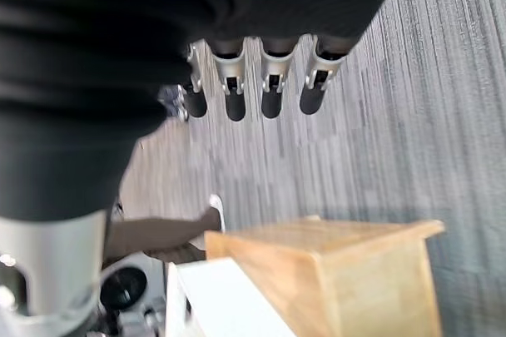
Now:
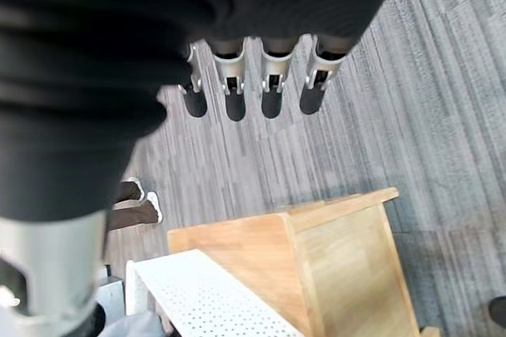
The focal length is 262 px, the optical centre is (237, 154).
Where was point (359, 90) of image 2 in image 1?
[415, 110]
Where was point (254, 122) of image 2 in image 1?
[295, 127]
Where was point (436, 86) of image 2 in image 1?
[504, 119]
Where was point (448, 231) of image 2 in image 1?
[496, 277]
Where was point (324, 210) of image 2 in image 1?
[359, 247]
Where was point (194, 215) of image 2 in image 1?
[230, 207]
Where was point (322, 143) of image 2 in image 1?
[366, 160]
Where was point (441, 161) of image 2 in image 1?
[497, 202]
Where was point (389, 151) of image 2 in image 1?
[439, 181]
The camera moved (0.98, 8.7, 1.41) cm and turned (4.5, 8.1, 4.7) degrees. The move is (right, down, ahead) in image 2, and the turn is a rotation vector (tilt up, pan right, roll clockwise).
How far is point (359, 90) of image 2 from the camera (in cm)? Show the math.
Match in image 1: (415, 110)
Lens distortion: small
Corrected for the turn = (415, 110) rotated by (-4.5, -8.1, -4.7) degrees = (361, 122)
Shift in y = 122 - 90 = 32 px
Pixels from centre = 122 - 154 = -32 px
Depth = (focal length * move down - pixels from centre * move ahead) / shift = (262 * 8.7 - (-32) * 1.41) / 32 = (2279.4 - (-45.12)) / 32 = 2324.52 / 32 = 72.6 cm
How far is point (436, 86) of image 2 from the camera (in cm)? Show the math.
Match in image 1: (504, 119)
Lens distortion: small
Corrected for the turn = (504, 119) rotated by (-4.5, -8.1, -4.7) degrees = (433, 125)
Shift in y = 125 - 86 = 39 px
Pixels from centre = 125 - 154 = -29 px
Depth = (focal length * move down - pixels from centre * move ahead) / shift = (262 * 8.7 - (-29) * 1.41) / 39 = (2279.4 - (-40.89)) / 39 = 2320.29 / 39 = 59.5 cm
